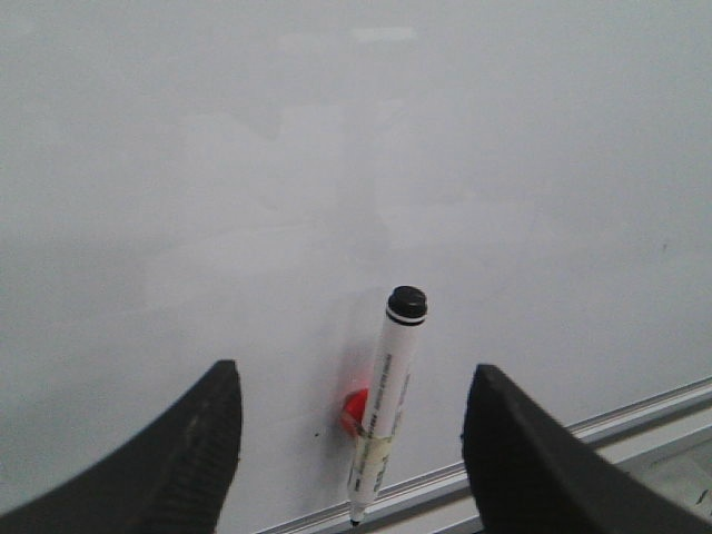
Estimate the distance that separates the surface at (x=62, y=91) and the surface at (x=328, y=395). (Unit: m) 0.159
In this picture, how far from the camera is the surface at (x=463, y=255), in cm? 22.9
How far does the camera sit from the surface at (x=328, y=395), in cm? 24.4
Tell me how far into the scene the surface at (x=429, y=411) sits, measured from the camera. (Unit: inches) 10.9
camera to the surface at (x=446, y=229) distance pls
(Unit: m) 0.219
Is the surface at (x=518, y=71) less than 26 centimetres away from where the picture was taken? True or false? True.
